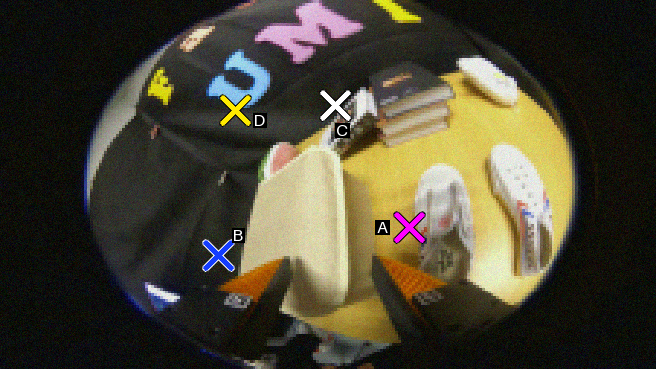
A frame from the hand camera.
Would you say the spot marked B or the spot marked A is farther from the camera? the spot marked B
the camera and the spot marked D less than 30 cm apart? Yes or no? no
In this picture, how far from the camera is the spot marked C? approx. 68.3 cm
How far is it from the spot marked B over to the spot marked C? approx. 117.5 cm
